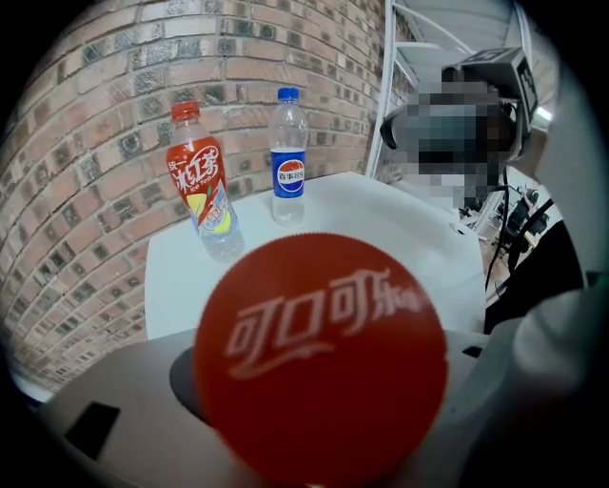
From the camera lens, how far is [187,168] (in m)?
0.112

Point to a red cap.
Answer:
(319, 357)

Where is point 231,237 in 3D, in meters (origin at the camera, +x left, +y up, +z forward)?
(0.105, 0.006, 0.197)

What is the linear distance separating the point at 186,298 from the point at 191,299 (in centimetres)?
1.1

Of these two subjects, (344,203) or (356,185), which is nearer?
(344,203)

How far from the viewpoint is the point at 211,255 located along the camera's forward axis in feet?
0.686

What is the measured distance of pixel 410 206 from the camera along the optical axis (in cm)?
41.2

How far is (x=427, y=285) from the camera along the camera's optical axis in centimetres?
19.7

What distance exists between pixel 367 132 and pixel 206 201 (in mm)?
784

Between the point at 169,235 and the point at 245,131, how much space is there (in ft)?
1.030

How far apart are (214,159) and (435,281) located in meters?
0.376

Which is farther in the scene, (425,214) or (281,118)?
(425,214)

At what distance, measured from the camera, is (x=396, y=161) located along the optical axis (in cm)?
98.0

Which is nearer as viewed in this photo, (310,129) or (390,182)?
(310,129)

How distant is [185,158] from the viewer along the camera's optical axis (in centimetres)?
10.6

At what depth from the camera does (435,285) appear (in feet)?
0.641

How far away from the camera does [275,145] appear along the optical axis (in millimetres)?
190

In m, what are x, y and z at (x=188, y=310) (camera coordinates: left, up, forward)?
(0.160, -0.096, 0.158)
